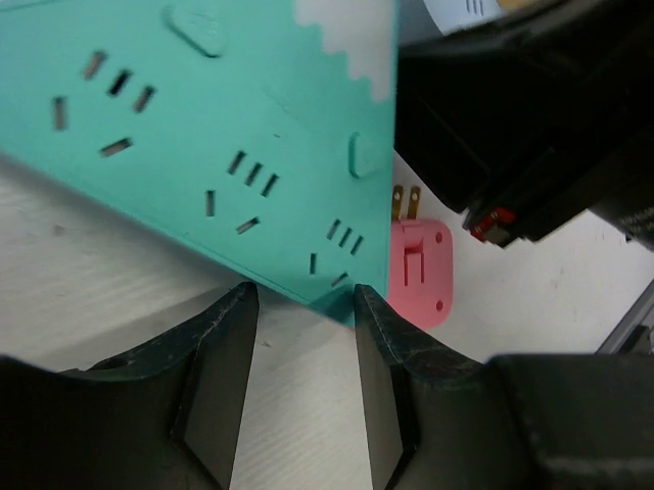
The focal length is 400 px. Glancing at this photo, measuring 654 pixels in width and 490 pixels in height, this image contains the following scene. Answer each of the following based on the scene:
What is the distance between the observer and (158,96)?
102mm

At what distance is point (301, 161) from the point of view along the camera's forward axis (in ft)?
0.423

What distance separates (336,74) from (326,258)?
0.062 m

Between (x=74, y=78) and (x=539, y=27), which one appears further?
(x=539, y=27)

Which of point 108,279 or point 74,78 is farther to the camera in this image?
point 108,279

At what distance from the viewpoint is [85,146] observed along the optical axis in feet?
0.307

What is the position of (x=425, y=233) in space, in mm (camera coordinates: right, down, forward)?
(52, -8, 198)

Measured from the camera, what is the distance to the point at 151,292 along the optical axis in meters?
0.138

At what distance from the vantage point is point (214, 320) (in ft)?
0.343

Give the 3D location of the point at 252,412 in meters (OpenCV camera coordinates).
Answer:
(-0.027, 0.067, 0.164)

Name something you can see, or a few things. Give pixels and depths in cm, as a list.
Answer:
- pink plug [419,271]: 19.6 cm
- teal power strip [204,132]: 11.0 cm

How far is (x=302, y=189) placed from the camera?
13.2 centimetres

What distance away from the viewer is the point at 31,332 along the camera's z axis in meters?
0.117

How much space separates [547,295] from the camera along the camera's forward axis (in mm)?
326

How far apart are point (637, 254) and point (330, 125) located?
19.91 inches

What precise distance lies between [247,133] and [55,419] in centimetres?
8.9

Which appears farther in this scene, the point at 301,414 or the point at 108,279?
the point at 301,414

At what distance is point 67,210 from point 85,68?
0.048m
